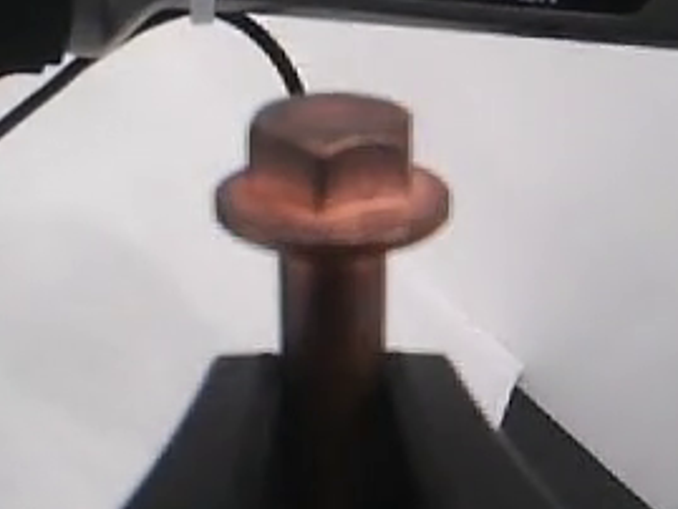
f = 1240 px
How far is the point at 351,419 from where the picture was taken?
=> About 4.2 inches
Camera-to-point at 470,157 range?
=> About 32.4 inches
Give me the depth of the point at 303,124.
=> About 3.9 inches
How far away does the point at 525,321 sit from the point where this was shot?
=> About 33.3 inches
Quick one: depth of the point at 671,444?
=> About 33.0 inches
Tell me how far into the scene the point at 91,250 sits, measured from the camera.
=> About 25.6 inches
